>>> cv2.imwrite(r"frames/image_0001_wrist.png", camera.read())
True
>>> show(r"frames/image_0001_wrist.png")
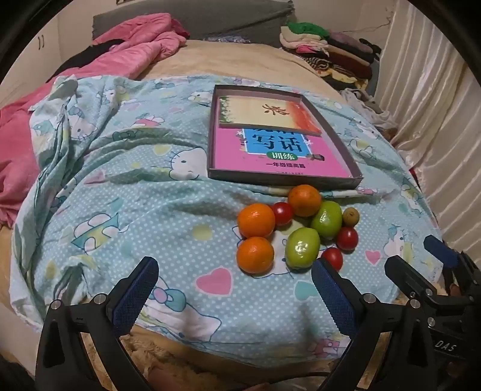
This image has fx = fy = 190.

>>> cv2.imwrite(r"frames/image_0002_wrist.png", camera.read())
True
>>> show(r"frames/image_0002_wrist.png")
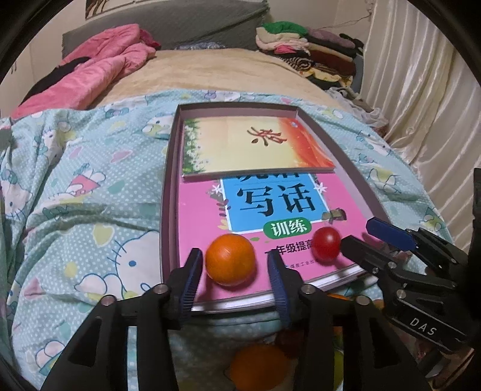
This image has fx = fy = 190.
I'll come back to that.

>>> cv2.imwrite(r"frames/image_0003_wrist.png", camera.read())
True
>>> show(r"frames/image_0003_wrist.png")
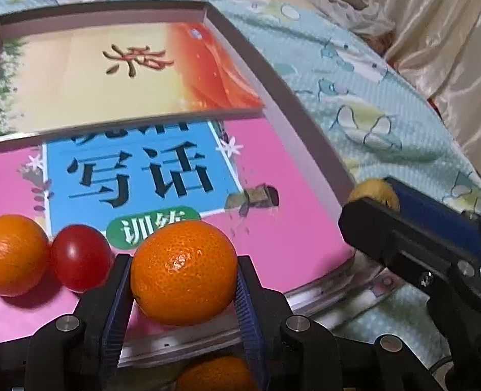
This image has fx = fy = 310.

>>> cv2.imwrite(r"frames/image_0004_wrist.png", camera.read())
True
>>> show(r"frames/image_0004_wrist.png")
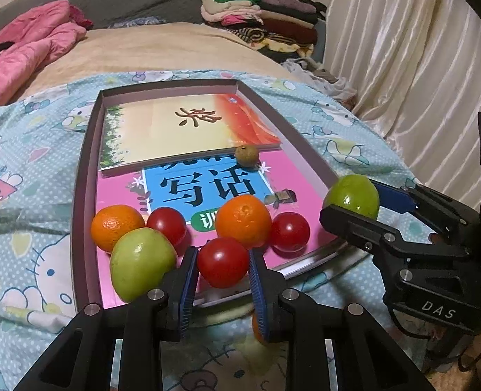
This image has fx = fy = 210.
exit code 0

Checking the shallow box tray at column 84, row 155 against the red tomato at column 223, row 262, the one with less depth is the red tomato.
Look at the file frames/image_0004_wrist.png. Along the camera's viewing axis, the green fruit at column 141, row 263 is 9.5 centimetres out.
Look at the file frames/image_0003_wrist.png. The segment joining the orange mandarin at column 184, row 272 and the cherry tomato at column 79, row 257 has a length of 5.2 centimetres.
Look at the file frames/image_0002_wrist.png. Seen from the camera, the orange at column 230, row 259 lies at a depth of 11.3 centimetres.
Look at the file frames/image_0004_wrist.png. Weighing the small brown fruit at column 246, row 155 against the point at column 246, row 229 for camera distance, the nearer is the point at column 246, row 229.
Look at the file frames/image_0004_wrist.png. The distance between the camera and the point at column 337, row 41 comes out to 128.1 centimetres.
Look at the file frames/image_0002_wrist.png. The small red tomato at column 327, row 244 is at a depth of 14.2 centimetres.
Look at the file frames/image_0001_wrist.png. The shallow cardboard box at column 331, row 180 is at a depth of 22.6 centimetres.
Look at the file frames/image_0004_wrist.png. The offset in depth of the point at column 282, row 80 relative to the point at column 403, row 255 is 36.1 centimetres.
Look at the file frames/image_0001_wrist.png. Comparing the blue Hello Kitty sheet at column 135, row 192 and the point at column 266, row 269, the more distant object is the blue Hello Kitty sheet at column 135, row 192.
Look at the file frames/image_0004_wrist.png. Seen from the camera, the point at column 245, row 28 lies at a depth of 116.8 centimetres.
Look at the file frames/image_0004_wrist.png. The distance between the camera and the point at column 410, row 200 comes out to 13.3 centimetres.
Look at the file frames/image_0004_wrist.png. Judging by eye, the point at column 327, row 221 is 13.2 centimetres from the camera.
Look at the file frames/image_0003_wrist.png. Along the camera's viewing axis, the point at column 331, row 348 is 7.1 centimetres out.
